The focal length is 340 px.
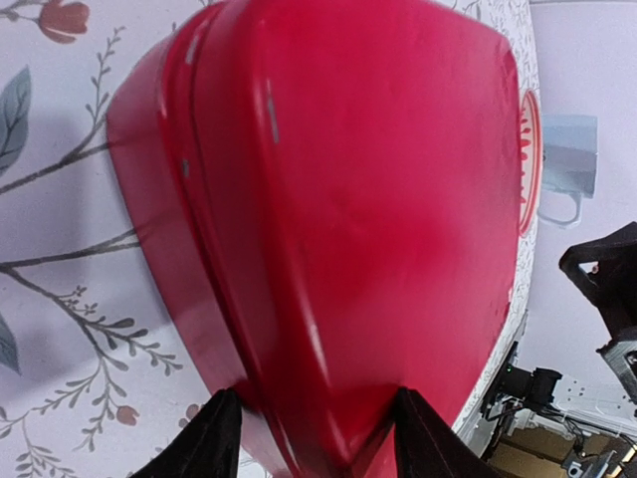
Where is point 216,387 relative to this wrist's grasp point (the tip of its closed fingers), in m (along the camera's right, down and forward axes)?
(-0.033, -0.001, 0.008)

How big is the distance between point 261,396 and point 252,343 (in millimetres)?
19

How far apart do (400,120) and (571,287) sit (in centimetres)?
82.3

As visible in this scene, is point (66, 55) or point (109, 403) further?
point (109, 403)

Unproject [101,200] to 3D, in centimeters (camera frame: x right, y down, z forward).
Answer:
(-6.3, -1.0, 8.5)

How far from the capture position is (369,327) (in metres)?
0.069

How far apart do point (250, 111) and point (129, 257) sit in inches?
2.92

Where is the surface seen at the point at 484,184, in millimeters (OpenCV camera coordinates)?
(63, -19, 116)

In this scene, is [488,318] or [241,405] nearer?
[241,405]

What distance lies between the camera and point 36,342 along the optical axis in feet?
0.244

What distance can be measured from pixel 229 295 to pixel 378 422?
55 mm

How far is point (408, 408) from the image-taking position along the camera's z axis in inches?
3.26

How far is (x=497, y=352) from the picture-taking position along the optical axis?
519 millimetres

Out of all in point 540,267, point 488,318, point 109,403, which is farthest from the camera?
point 540,267

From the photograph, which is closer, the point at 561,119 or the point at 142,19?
the point at 142,19

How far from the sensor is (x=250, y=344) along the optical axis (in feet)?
0.210

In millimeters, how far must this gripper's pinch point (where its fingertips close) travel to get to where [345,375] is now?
37

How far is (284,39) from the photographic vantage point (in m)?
0.045

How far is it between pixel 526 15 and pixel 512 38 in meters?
0.173

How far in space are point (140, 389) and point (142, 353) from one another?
15 millimetres

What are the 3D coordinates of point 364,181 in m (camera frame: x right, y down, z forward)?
(0.009, -0.010, 0.062)

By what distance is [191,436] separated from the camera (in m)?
0.066

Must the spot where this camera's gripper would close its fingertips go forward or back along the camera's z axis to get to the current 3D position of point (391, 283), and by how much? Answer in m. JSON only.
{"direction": "back", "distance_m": 0.021}

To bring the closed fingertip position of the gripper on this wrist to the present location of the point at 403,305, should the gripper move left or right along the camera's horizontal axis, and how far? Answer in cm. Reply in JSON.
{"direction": "right", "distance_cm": 2.1}

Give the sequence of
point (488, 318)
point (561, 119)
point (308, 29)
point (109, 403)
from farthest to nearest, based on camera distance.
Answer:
point (561, 119), point (488, 318), point (109, 403), point (308, 29)

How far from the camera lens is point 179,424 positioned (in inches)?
4.47

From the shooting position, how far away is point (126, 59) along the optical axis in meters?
0.082
